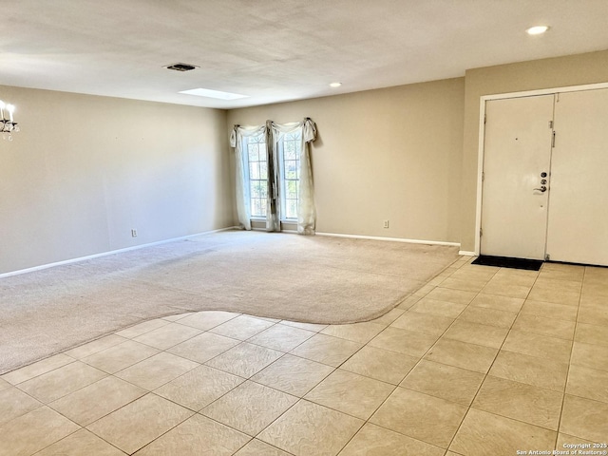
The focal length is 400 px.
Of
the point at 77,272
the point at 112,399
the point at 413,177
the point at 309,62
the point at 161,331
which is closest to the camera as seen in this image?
the point at 112,399

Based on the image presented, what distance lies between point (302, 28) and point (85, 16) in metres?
1.65

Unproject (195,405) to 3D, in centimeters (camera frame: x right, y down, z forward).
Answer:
(-63, 102, 230)

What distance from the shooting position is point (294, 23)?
10.6ft

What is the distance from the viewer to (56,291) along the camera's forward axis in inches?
179

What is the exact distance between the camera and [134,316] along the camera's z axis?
3705mm

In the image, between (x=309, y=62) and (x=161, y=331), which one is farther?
(x=309, y=62)

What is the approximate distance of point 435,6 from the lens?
298 cm

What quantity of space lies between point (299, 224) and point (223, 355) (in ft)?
16.0

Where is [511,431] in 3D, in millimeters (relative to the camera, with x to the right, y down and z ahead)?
(1021, 1002, 1965)

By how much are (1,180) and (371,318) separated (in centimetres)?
500

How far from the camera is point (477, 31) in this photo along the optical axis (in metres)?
3.61

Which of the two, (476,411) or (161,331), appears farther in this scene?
(161,331)

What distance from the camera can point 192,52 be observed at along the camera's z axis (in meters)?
3.99

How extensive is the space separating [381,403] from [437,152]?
15.5ft

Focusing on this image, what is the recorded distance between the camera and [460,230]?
18.3 feet

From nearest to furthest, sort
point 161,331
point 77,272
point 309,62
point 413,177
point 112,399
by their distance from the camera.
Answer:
1. point 112,399
2. point 161,331
3. point 309,62
4. point 77,272
5. point 413,177

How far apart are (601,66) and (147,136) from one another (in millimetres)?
6478

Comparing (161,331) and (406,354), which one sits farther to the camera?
(161,331)

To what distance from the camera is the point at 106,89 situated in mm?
5699

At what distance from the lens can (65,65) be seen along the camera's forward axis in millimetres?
4230

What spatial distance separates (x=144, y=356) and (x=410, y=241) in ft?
15.3

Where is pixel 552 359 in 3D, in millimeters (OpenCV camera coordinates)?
(1652, 875, 2656)
